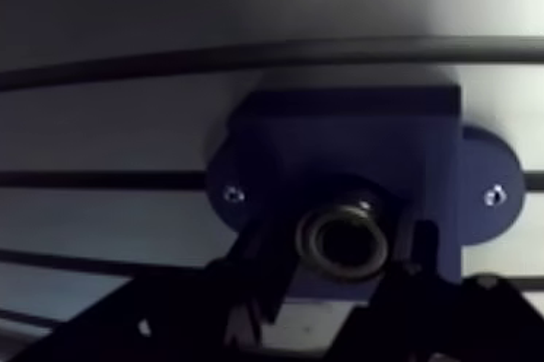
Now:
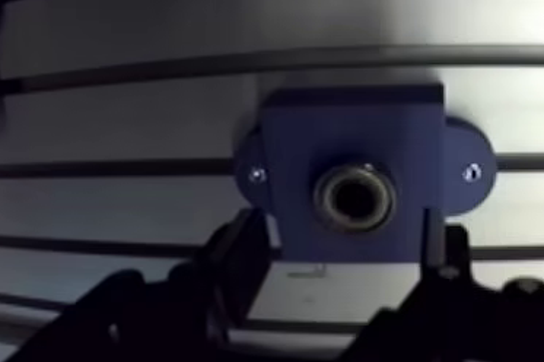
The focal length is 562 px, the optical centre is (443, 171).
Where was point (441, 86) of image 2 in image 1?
[457, 89]
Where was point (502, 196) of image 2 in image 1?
[530, 221]
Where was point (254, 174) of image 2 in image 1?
[229, 193]
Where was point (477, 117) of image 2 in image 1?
[503, 127]
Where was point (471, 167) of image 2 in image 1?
[494, 188]
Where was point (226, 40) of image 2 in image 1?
[196, 29]
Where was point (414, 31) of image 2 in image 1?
[429, 20]
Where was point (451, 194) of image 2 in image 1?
[468, 220]
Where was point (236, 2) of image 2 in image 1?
out of view
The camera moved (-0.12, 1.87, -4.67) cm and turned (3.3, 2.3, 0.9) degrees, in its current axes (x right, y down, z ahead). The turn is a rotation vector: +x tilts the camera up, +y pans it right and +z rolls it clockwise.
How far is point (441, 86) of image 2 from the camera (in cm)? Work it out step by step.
In image 1: (457, 89)
Lens distortion: small
Corrected for the turn = (457, 89) rotated by (-3.3, -2.3, -0.9) degrees = (433, 122)
Disparity in y = 122 - 86 = 36 px
Pixels from centre = 122 - 171 = -49 px
Depth = (focal length × move down - pixels from centre × move ahead) / disparity = (562 × 1.87 - (-49) × (-4.67)) / 36 = (1050.94 - 228.83) / 36 = 822.11 / 36 = 22.8 cm
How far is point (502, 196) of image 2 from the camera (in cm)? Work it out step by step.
In image 1: (530, 221)
Lens distortion: small
Corrected for the turn = (530, 221) rotated by (-3.3, -2.3, -0.9) degrees = (509, 252)
Disparity in y = 252 - 196 = 56 px
Pixels from centre = 252 - 171 = 81 px
Depth = (focal length × move down - pixels from centre × move ahead) / disparity = (562 × 1.87 - 81 × (-4.67)) / 56 = (1050.94 - (-378.27)) / 56 = 1429.21 / 56 = 25.5 cm
